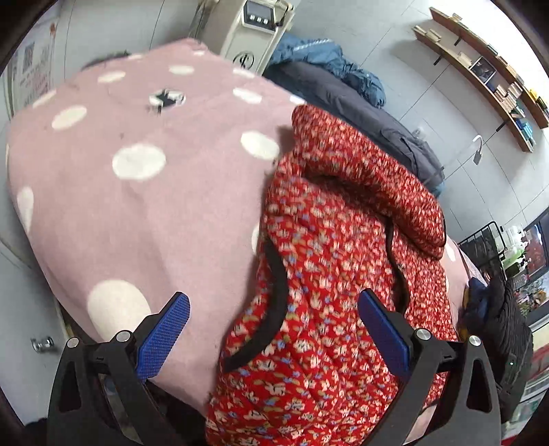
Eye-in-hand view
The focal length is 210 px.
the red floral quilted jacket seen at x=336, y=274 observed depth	23.9 cm.
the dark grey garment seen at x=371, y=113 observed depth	96.2 cm.
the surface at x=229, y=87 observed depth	46.5 cm.
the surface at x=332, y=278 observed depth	23.3 cm.
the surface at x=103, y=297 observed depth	16.1 cm.
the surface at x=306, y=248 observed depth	24.0 cm.
